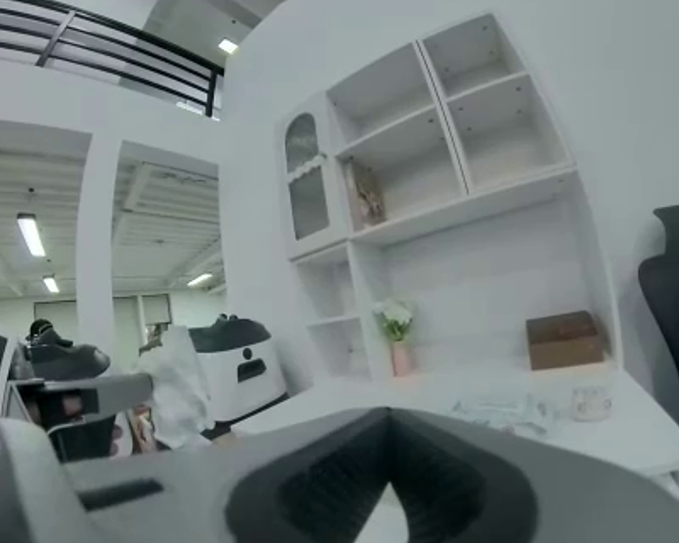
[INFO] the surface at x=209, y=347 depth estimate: 101.7 centimeters
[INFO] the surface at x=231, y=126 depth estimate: 183.2 centimeters
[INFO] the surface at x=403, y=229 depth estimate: 81.4 centimeters
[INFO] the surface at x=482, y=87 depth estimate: 56.4 centimeters
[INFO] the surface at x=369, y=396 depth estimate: 71.2 centimeters
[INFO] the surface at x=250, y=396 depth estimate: 104.7 centimeters
